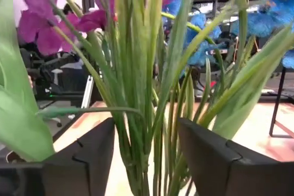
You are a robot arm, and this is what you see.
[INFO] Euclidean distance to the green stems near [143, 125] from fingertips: 0.5 centimetres.
